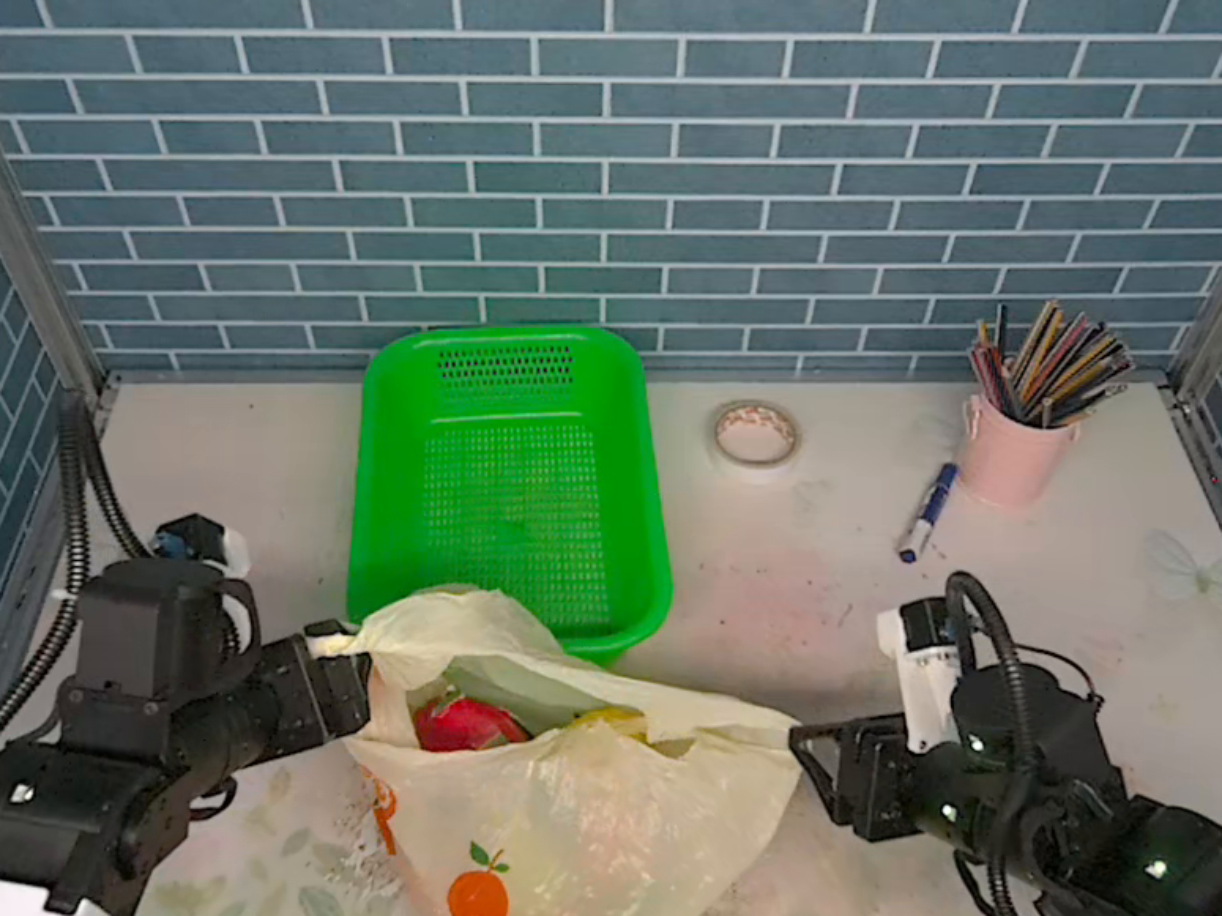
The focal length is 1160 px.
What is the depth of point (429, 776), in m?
0.77
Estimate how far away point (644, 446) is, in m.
1.06
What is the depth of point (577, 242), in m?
1.14
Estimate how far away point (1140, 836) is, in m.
0.60
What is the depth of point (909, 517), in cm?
111.7
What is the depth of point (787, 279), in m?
1.18
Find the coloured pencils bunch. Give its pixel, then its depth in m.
(1061, 364), 1.064 m
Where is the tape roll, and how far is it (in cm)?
(754, 435), 118.1 cm
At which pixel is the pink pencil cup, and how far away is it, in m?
(1003, 462), 1.099 m
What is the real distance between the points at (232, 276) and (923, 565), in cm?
73.4
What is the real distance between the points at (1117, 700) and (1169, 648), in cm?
7.6
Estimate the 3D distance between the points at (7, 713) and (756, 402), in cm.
81.8
